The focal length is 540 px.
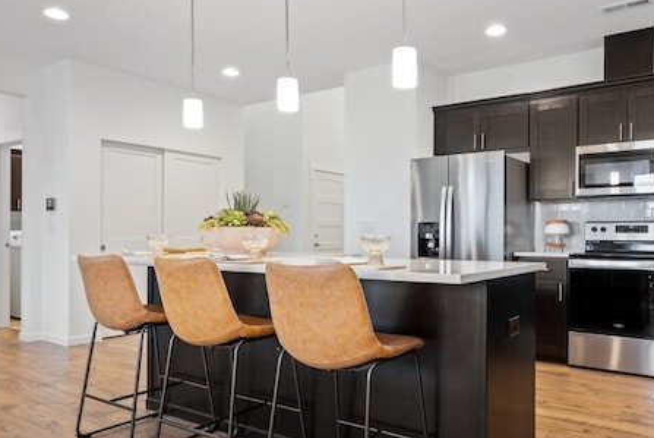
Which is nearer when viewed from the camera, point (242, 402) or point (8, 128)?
point (242, 402)

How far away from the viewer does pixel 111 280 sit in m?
2.79

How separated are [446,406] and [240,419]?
1.26 m

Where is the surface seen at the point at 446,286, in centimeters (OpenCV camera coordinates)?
(49, 27, 215)

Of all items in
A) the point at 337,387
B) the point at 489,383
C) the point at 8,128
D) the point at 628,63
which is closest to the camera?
the point at 489,383

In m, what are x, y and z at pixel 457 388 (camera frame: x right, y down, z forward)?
(0.52, 0.68, 2.09)

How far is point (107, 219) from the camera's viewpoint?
19.2 ft

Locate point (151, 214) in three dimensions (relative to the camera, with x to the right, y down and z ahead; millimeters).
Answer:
(-1949, -39, 6280)

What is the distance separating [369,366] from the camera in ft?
6.20

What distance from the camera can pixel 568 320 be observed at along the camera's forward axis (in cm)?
422

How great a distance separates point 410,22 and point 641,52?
194 centimetres

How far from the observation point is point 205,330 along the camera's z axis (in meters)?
2.35

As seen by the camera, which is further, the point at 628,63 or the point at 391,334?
the point at 628,63

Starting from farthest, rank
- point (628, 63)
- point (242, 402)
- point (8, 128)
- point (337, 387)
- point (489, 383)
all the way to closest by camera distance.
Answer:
1. point (8, 128)
2. point (628, 63)
3. point (242, 402)
4. point (337, 387)
5. point (489, 383)

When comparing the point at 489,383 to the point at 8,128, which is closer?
the point at 489,383

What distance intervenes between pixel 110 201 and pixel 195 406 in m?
3.38

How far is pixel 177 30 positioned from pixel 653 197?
4.23 meters

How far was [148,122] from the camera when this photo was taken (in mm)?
6241

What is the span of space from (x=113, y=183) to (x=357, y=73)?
2.81 meters

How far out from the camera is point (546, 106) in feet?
15.5

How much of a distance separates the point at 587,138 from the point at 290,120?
181 inches

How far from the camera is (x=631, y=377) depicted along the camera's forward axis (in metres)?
3.85

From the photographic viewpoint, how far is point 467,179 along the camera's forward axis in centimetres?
468
